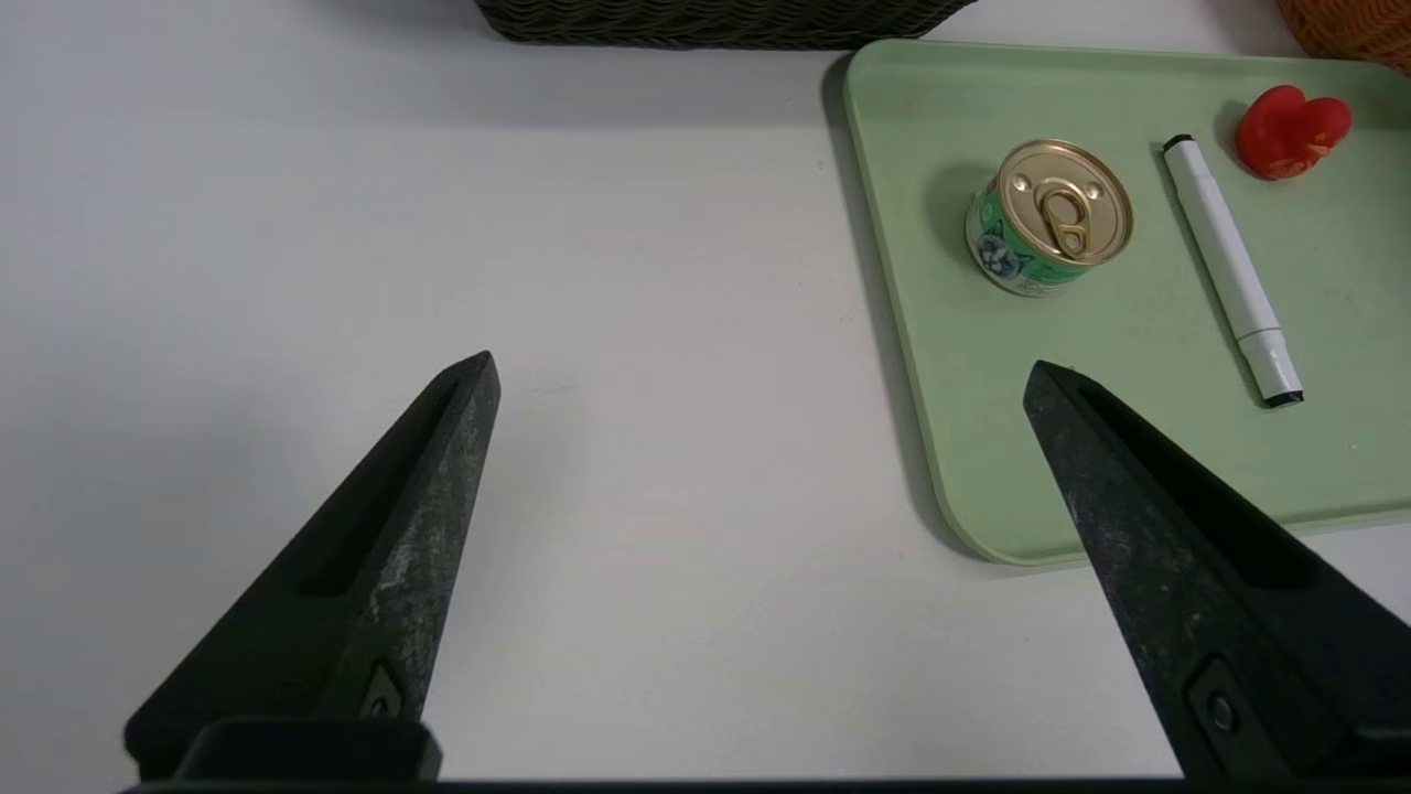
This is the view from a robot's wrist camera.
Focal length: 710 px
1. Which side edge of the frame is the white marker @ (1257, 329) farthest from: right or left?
left
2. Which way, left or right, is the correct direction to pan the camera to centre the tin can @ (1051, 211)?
right
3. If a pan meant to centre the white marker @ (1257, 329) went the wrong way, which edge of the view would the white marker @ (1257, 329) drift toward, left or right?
right
